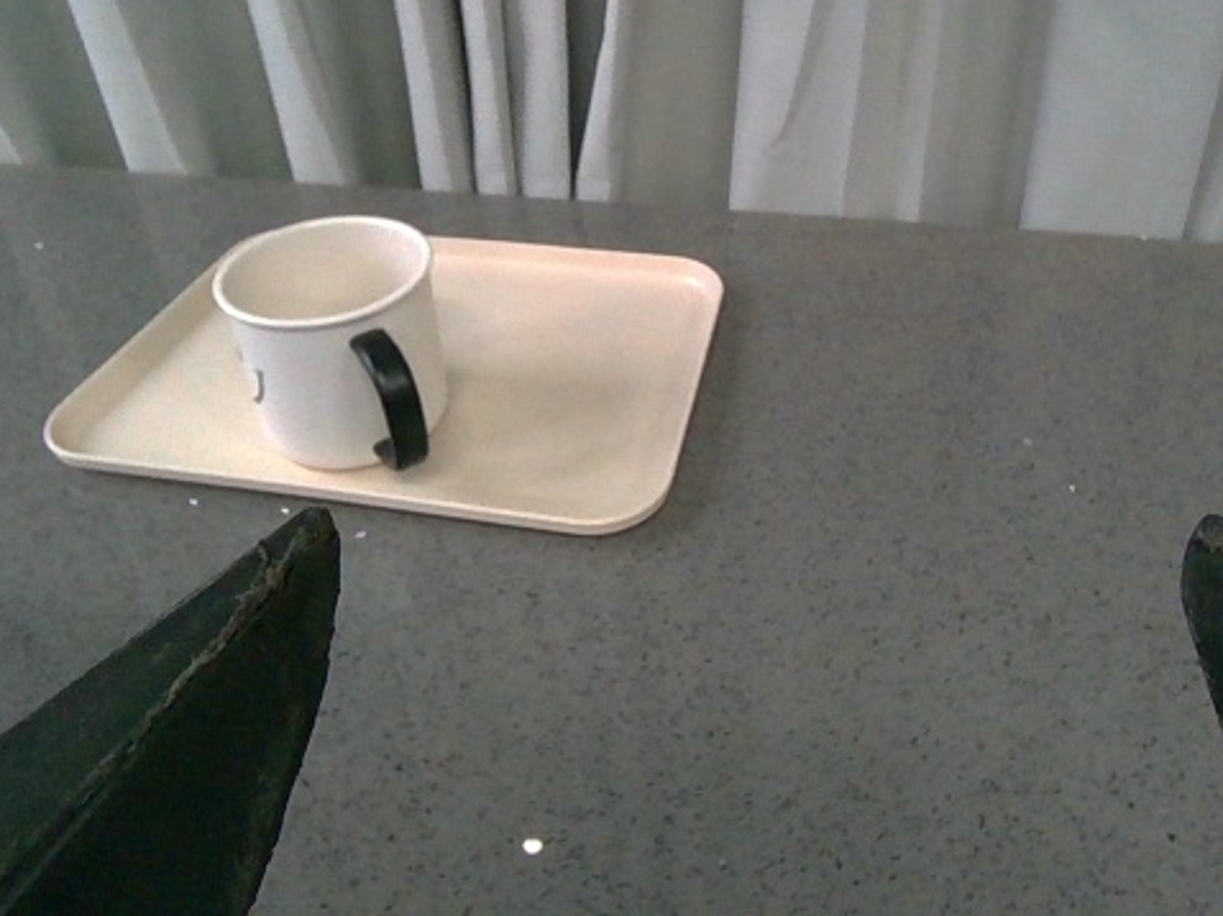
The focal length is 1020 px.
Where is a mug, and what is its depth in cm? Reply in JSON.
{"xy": [379, 351], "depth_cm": 41.6}
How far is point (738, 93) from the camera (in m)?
0.628
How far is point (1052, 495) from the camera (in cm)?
44.9
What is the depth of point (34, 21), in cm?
73.3
